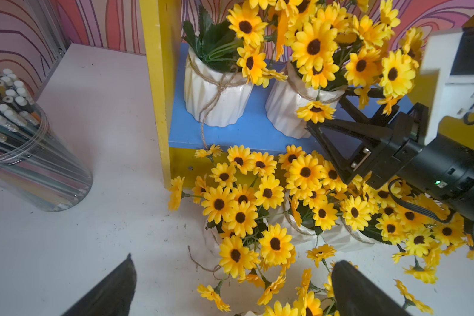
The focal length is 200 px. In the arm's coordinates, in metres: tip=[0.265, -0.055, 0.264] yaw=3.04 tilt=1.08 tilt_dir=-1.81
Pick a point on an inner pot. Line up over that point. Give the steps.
Inner pot: pixel (286, 112)
Where the gripper would land: (201, 287)
Offset right in the image: about 0.091 m
Offset up in the image: about 0.188 m
Image right, in the arm's axes = (cos(yaw), sin(yaw)) = (cos(3.04), sin(3.04)) = (-0.995, 0.101)
Image up, in the arm's axes = (-sin(yaw), cos(yaw)) = (-0.101, -0.995)
Move = offset right * image right + offset up * image up = 0.091 * (-0.995, 0.101) + 0.188 * (-0.101, -0.995) = (-0.110, -0.178) m
Target = tip + move = (0.265, -0.055) + (-0.110, -0.178) = (0.155, -0.233) m
Distance to move = sqrt((-0.110)^2 + (-0.178)^2) = 0.209 m
Lined up before moving (within 0.02 m)? 0.209 >= 0.02, so no
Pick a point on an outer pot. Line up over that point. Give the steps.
Outer pot: pixel (214, 99)
Where the gripper would land: (201, 287)
Offset right in the image: about -0.008 m, after correcting for the viewing angle (in raw pixels, the point is right of the landing spot)
Offset up in the image: about 0.174 m
Image right, in the arm's axes = (cos(yaw), sin(yaw)) = (cos(3.04), sin(3.04)) = (-0.995, 0.101)
Image up, in the arm's axes = (-sin(yaw), cos(yaw)) = (-0.101, -0.995)
Move = offset right * image right + offset up * image up = -0.008 * (-0.995, 0.101) + 0.174 * (-0.101, -0.995) = (-0.010, -0.174) m
Target = tip + move = (0.265, -0.055) + (-0.010, -0.174) = (0.255, -0.229) m
Distance to move = sqrt((-0.010)^2 + (-0.174)^2) = 0.174 m
Lined up before moving (within 0.02 m)? 0.174 >= 0.02, so no
